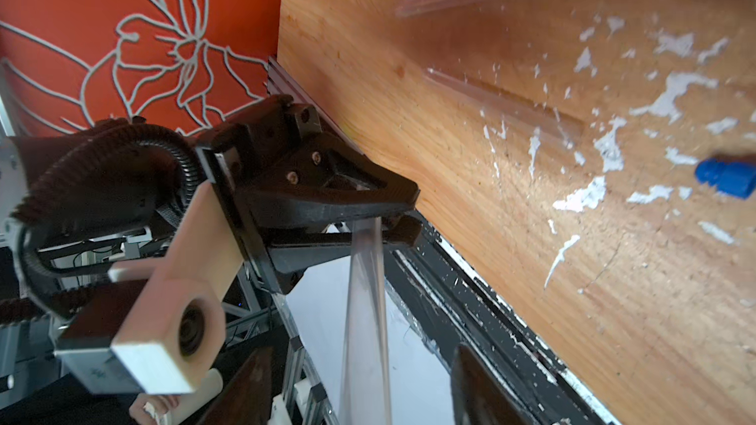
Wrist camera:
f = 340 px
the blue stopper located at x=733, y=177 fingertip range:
0.199 meters
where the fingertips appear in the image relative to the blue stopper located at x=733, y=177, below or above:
below
